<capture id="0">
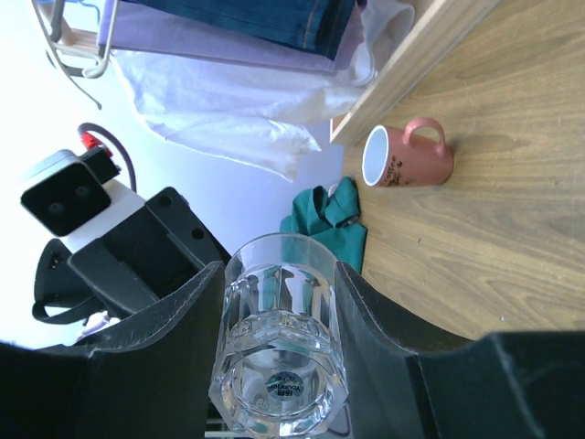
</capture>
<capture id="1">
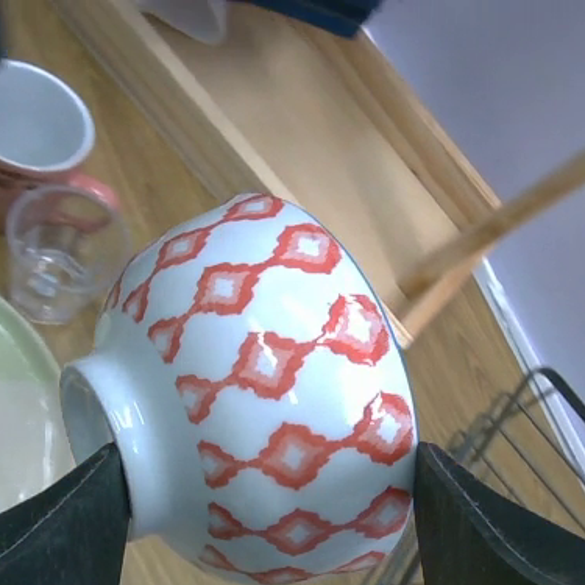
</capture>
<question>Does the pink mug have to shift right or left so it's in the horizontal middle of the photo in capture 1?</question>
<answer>right</answer>
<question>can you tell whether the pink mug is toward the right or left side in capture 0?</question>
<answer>right</answer>
